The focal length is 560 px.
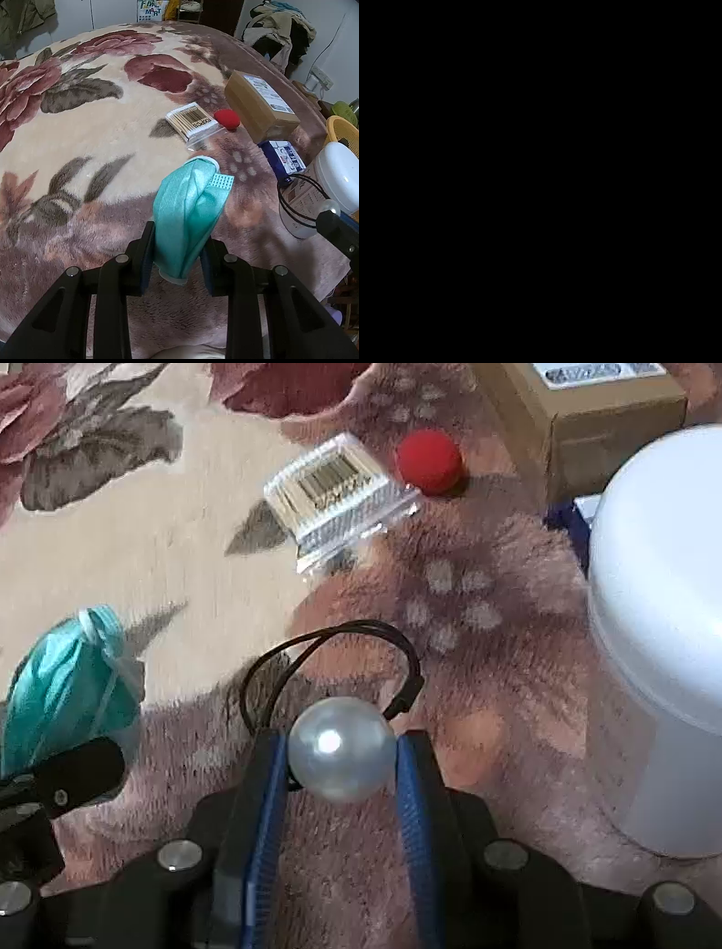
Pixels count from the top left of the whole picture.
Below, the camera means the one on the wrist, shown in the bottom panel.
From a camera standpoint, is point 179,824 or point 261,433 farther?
point 261,433

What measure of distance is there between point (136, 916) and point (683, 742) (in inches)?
5.15

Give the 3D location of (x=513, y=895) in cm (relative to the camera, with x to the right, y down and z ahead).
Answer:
(2.1, 3.3, 7.0)

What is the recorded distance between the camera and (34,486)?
55.3cm

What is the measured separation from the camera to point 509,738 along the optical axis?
25.2cm

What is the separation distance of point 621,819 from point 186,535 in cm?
33.0

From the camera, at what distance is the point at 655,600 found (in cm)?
11.9

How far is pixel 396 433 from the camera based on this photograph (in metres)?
0.379

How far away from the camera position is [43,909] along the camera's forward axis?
65mm

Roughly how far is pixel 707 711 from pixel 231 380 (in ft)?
1.632

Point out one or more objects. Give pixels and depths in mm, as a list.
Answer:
- cardboard box [572, 378]: 261 mm
- blanket [123, 546]: 404 mm
- ball [432, 461]: 312 mm
- cotton swab box [340, 494]: 332 mm

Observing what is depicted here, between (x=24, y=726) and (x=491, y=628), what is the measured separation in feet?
0.703

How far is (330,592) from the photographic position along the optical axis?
32.2 centimetres

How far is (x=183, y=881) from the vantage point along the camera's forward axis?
7.3 centimetres

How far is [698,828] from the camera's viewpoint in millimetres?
167

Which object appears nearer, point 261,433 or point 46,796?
point 46,796

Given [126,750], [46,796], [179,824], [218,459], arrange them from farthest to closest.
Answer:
[218,459] > [179,824] > [126,750] > [46,796]

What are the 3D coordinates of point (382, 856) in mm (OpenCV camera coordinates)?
(10, 91, 244)
